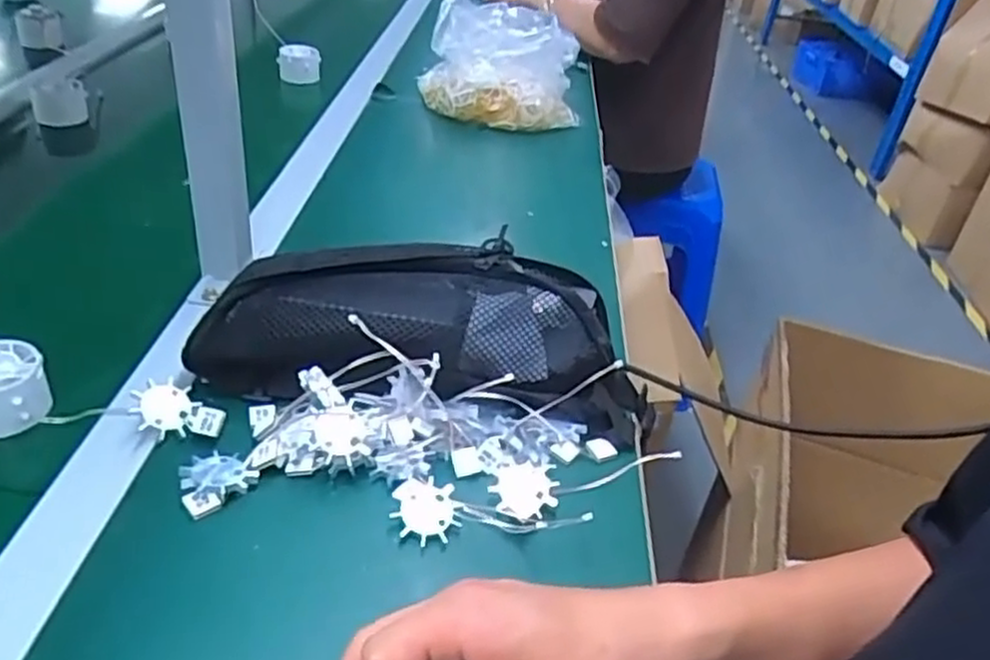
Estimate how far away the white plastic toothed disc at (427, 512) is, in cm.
43.4
